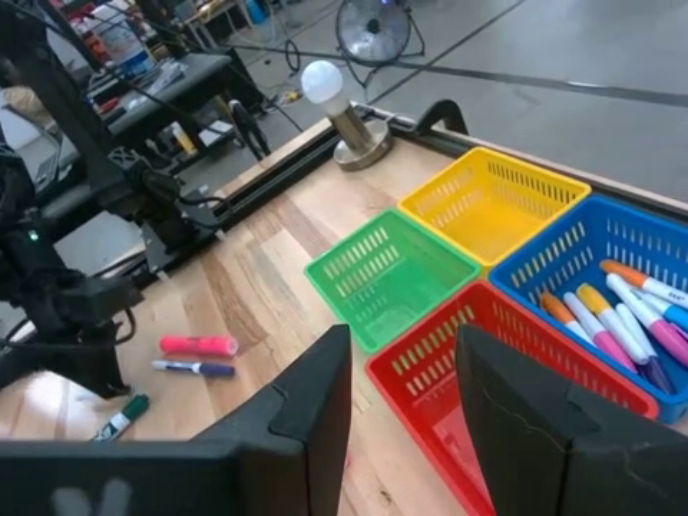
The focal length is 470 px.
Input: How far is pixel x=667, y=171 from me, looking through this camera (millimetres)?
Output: 1579 mm
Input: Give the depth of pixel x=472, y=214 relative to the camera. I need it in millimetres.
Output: 497 mm
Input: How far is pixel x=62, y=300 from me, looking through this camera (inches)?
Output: 19.3 in
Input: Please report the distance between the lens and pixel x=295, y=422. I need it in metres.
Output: 0.063 m
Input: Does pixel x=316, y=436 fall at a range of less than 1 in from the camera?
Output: No
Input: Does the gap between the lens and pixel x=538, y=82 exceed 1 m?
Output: Yes
